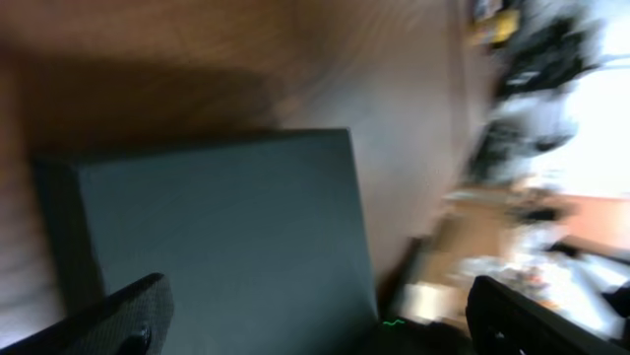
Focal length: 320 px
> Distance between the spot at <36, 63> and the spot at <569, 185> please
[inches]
157 in
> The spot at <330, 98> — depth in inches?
15 in
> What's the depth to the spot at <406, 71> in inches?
22 in
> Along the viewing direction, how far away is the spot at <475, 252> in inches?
120 in
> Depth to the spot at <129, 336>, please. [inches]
3 in
